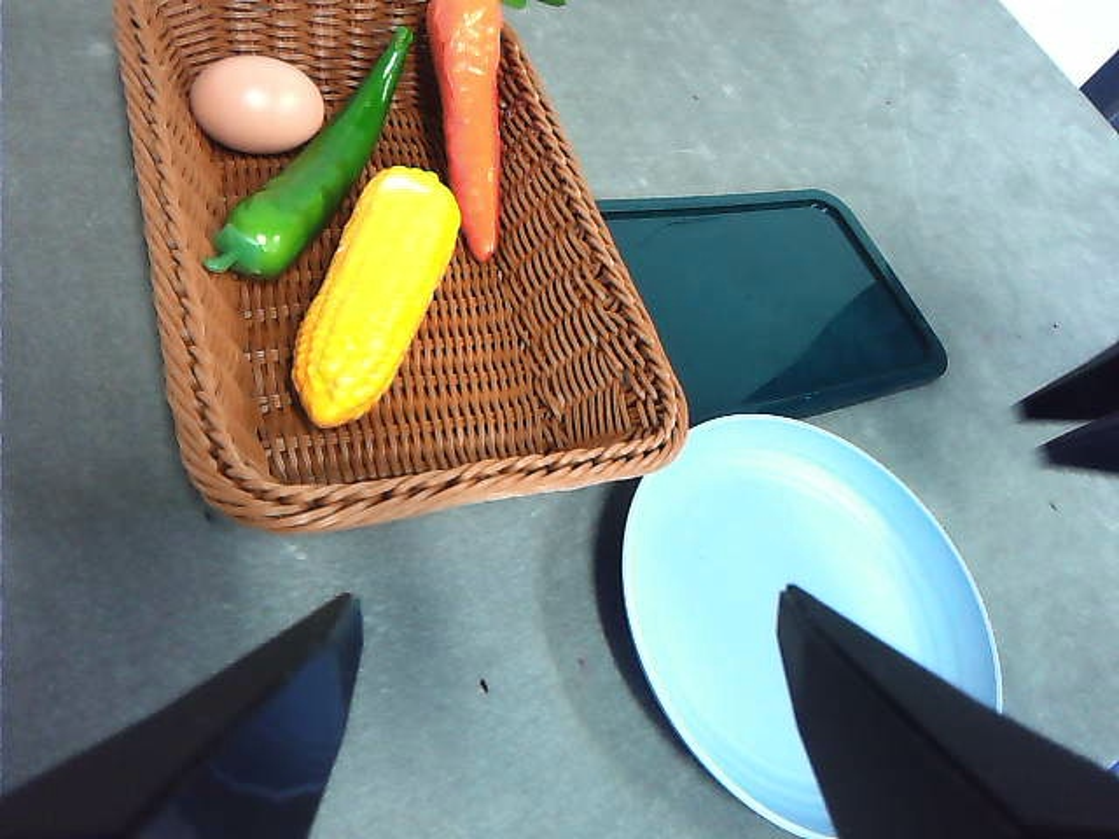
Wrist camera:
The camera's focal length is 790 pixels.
The physical width of the corn comes out to 4 centimeters.
Comparing the wicker basket with the pinkish egg, the object at greater depth is the pinkish egg.
The camera is separated from the green pepper by 37 centimeters.
In the depth comparison of the corn and the carrot, the closer one is the corn.
